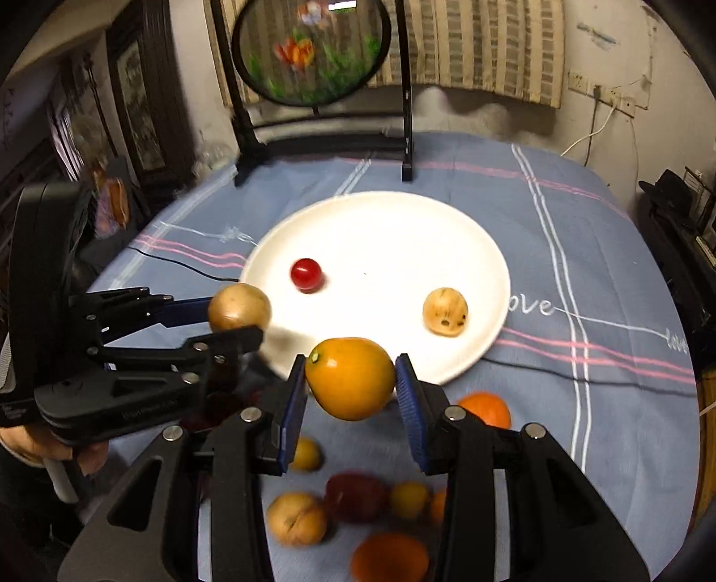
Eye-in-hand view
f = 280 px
Prompt: I need the actual distance from the spot at pixel x=432, y=391 to the spot at pixel x=196, y=284, not the on-screen one.
Response: 0.319 meters

Prompt: I need the actual distance from the spot at pixel x=180, y=262 to the spot at pixel x=322, y=335, not the on-screen one.
Response: 0.260 meters

Prompt: I need the actual distance from the spot at pixel x=256, y=202 to the spot at pixel x=222, y=427, not the on-screen one.
Response: 0.410 meters

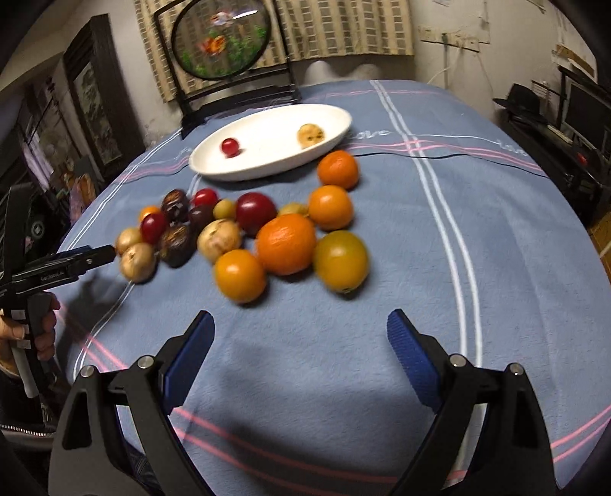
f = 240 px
Prompt: I need the actual distance from the spot at pixel x=477, y=280 to the spot at pixel x=502, y=289, not the on-screen one.
Response: 0.023 meters

Prompt: I need the actual distance from the spot at pixel x=175, y=219 to the spot at pixel x=258, y=205, not the on-screen one.
Response: 0.133 meters

Prompt: I need the actual distance from the spot at pixel x=433, y=388 to the spot at pixel x=126, y=282, not the on-screen one.
Response: 0.286 meters

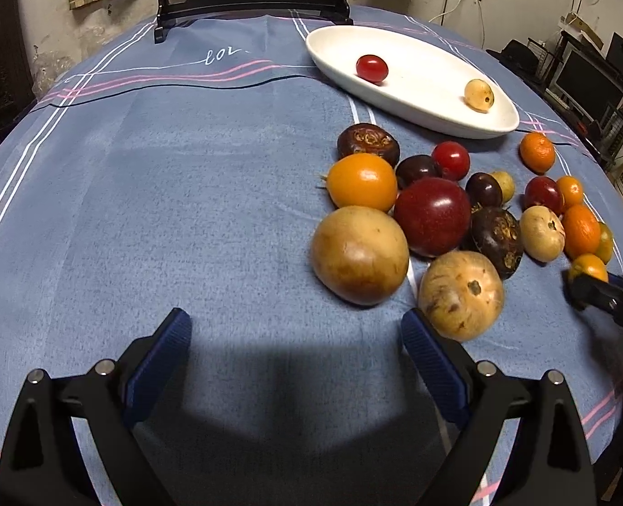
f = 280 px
Prompt: I need the actual distance from the spot at pixel x=459, y=112 to the spot at pixel x=388, y=55, not the on-screen one.
Response: 0.135 meters

Prompt: I need the actual distance from the spot at pixel x=255, y=84 to the spot at pixel x=326, y=212, not the on-screen one.
Response: 0.158 meters

Prompt: I need the actual distance from the spot at pixel x=489, y=151 to the spot at pixel x=296, y=28, not the on-screen one.
Response: 0.365 meters

